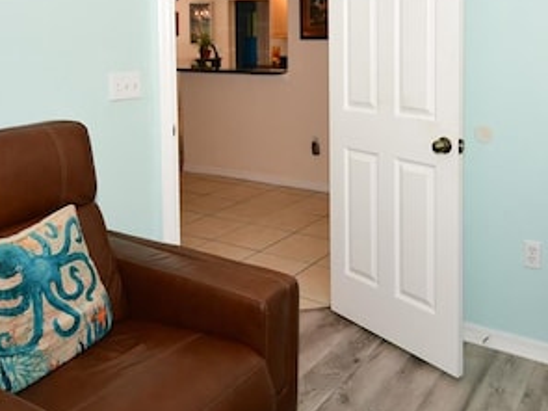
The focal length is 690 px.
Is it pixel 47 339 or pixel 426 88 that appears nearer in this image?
pixel 47 339

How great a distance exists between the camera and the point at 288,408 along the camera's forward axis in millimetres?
2067

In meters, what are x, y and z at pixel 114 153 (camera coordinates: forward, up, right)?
(2.86, 0.22, -0.64)

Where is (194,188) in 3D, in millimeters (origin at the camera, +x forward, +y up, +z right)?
(6388, 162, -715)

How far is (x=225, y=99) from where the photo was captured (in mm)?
6717

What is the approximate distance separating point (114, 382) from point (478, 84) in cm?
185

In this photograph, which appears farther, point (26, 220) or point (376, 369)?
point (376, 369)

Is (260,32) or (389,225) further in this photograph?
(260,32)

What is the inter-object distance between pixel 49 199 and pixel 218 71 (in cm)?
474

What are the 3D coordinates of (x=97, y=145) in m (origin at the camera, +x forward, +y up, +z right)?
(2.79, 0.24, -0.69)

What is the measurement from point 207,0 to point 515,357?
7074mm

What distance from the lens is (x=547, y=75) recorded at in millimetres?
2587

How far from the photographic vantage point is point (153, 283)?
7.10 ft

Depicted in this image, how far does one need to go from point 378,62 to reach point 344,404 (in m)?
1.37

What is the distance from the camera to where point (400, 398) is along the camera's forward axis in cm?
259

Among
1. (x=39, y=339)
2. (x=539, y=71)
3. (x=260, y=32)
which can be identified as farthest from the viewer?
(x=260, y=32)

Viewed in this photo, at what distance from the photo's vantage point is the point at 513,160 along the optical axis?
274 cm

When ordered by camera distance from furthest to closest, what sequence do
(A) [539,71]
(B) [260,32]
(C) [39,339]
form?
1. (B) [260,32]
2. (A) [539,71]
3. (C) [39,339]

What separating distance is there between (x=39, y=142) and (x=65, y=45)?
23.9 inches

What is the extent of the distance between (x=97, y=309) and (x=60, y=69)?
1017 mm

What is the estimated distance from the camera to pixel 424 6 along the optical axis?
2576 millimetres

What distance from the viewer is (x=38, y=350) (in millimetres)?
1807

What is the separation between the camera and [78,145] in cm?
224
